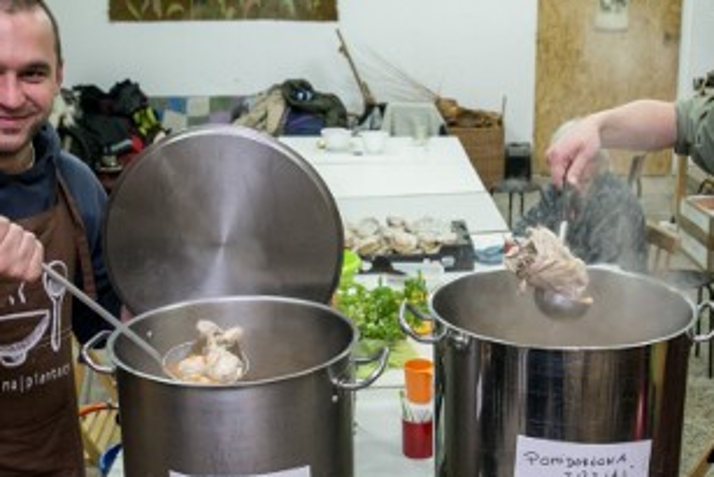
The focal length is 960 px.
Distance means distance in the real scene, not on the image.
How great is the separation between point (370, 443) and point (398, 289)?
2.81 feet

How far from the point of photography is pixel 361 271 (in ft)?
10.6

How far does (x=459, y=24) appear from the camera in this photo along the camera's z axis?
8213 millimetres

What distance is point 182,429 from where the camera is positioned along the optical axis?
113 centimetres

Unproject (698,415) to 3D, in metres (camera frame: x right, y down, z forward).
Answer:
(1.48, 0.77, 4.03)

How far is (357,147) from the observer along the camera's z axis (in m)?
5.54

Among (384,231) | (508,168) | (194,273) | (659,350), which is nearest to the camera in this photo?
(659,350)

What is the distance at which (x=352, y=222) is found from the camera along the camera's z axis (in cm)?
373

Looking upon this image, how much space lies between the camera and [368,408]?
7.17 feet

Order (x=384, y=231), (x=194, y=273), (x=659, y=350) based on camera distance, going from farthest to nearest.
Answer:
1. (x=384, y=231)
2. (x=194, y=273)
3. (x=659, y=350)

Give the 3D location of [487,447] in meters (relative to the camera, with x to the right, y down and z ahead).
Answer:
(0.16, 0.26, 1.19)

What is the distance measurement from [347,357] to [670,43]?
7.72 m

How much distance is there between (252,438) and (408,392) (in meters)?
0.88

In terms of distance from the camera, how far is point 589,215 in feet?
10.6

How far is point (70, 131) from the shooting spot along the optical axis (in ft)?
22.5

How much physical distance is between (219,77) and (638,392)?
294 inches

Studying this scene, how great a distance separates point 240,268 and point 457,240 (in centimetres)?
181

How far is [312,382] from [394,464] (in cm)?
82

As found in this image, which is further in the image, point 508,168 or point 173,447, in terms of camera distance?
point 508,168

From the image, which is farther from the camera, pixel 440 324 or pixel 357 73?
pixel 357 73

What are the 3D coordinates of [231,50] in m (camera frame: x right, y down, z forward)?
(-1.05, -1.59, 8.24)

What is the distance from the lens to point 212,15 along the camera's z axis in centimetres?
814

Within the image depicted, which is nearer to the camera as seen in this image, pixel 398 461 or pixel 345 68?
pixel 398 461
